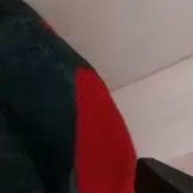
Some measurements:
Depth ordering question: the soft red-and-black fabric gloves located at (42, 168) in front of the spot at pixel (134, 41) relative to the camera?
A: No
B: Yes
B
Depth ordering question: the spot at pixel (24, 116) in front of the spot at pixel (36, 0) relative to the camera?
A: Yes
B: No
A
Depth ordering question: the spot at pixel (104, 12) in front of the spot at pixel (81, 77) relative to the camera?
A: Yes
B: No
B
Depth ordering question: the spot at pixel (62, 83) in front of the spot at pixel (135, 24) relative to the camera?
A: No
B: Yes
B
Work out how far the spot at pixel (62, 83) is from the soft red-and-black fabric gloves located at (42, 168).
2.0 cm.
